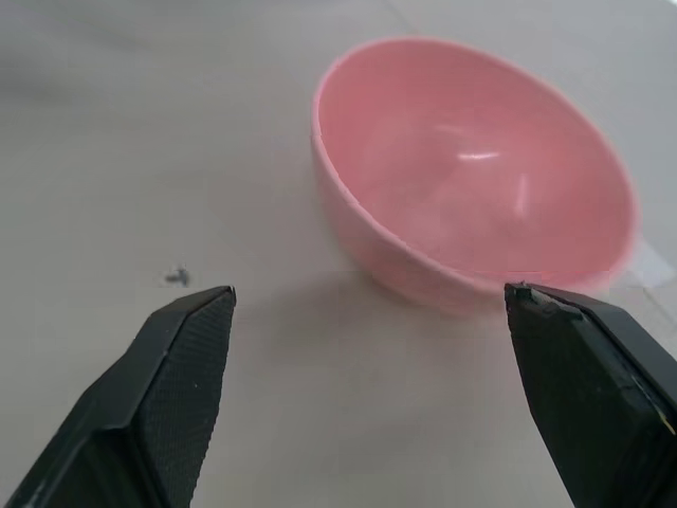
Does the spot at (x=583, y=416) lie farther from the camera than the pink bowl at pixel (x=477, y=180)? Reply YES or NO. NO
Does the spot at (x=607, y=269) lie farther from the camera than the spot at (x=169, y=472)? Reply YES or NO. YES
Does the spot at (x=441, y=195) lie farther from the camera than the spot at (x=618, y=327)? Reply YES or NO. YES
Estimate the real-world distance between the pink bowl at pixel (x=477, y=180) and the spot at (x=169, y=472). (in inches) 8.3
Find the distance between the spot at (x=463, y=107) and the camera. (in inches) 8.9
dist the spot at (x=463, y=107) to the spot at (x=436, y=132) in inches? 0.8
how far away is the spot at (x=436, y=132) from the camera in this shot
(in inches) 9.0
